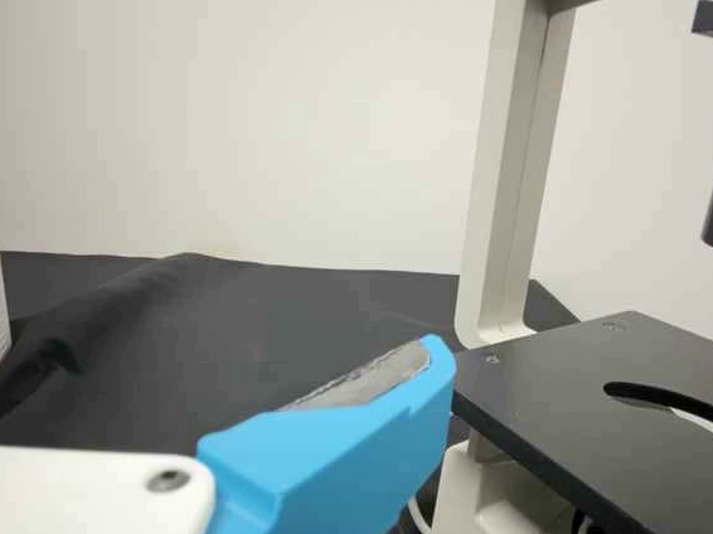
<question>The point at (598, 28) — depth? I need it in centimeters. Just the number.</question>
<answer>83.2</answer>
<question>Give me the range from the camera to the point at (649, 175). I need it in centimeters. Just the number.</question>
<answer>88.0</answer>
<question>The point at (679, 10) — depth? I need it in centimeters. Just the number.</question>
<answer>81.7</answer>
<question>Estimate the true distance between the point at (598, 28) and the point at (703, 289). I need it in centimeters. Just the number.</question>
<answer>46.5</answer>
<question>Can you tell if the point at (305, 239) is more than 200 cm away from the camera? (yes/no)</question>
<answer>no</answer>
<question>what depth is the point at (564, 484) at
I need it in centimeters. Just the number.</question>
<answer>20.2</answer>
